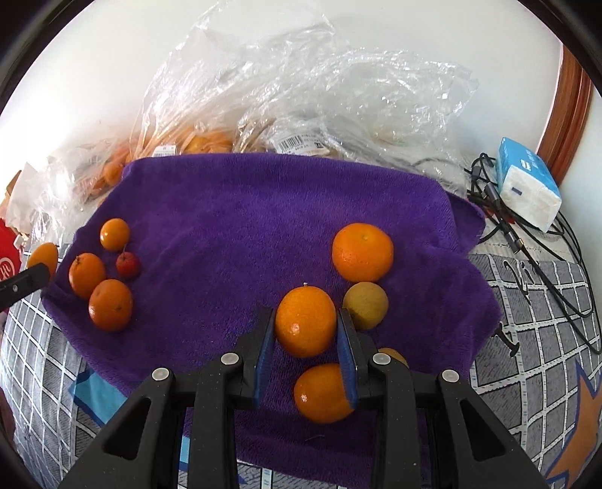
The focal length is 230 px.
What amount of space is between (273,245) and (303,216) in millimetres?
37

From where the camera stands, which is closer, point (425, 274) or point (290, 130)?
point (425, 274)

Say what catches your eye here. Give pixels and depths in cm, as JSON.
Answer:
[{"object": "plastic bags", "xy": [301, 94], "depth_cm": 21.5}, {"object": "purple towel", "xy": [263, 210], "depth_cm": 19.4}, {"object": "large orange", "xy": [362, 251], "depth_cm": 13.4}, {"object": "yellowish fruit", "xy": [365, 305], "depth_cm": 12.0}, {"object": "round orange", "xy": [305, 321], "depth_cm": 10.3}]

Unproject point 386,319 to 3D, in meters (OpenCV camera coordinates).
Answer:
(0.050, 0.039, 0.134)

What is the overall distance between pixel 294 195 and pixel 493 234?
20.0 cm

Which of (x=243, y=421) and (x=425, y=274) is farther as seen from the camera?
(x=425, y=274)

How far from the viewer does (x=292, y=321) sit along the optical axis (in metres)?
0.103

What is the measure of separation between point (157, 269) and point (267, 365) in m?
0.135

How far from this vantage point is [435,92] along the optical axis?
156 millimetres

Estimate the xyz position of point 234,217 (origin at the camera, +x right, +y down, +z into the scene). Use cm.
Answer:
(-6.1, -3.3, 19.1)

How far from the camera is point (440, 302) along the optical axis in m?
0.121

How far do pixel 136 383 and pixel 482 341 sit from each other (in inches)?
8.44

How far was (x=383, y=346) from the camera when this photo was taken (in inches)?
4.87

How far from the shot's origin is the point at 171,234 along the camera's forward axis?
18.4cm

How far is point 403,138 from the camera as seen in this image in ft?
0.754

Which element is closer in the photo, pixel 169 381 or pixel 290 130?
pixel 169 381

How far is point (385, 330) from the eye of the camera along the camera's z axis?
130 millimetres

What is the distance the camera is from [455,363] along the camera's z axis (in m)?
0.089
